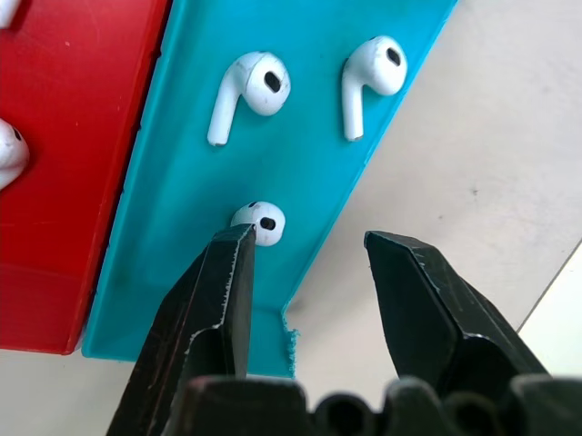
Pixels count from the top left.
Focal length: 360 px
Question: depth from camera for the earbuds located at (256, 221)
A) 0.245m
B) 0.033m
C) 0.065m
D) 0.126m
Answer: D)

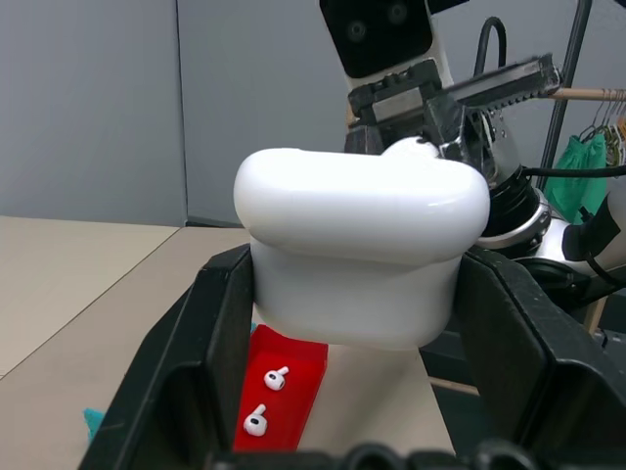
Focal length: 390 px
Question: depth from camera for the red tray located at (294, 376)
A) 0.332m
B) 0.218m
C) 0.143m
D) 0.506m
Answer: A)

